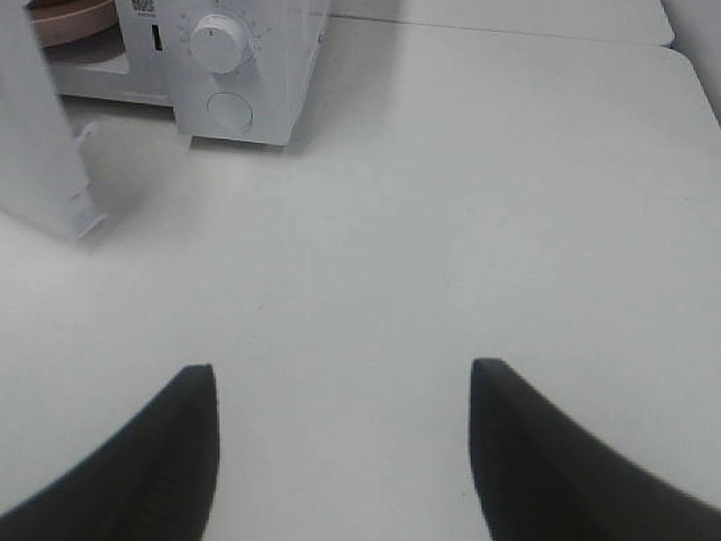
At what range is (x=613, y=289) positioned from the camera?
1.559 feet

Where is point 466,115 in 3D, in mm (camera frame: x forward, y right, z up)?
(599, 96, 141)

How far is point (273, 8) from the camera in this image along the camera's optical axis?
43.8 cm

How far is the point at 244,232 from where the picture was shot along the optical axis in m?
0.486

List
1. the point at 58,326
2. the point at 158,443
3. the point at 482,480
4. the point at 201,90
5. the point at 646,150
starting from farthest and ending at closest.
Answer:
the point at 646,150 > the point at 201,90 > the point at 58,326 > the point at 482,480 > the point at 158,443

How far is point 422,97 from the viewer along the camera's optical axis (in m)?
0.615

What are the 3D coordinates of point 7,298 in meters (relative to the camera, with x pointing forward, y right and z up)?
(0.434, -0.233, -0.018)

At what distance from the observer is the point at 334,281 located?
46.2 cm

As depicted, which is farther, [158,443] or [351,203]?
[351,203]

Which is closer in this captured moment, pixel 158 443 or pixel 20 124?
pixel 158 443

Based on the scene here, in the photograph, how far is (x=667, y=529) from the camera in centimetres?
6.9

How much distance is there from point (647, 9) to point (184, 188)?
57.0cm

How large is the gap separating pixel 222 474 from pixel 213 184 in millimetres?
237

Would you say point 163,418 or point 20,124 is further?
point 20,124

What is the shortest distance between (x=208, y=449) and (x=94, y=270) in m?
0.381

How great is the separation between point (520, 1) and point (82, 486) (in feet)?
2.545

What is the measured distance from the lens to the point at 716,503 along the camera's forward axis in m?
0.379

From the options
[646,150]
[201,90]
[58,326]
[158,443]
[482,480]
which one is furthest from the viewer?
[646,150]

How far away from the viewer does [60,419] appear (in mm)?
382

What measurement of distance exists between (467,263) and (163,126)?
11.27 inches

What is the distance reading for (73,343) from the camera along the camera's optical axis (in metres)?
0.415

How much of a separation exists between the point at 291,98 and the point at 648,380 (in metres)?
0.318

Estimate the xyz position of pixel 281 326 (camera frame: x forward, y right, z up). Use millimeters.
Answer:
(434, -52, -36)
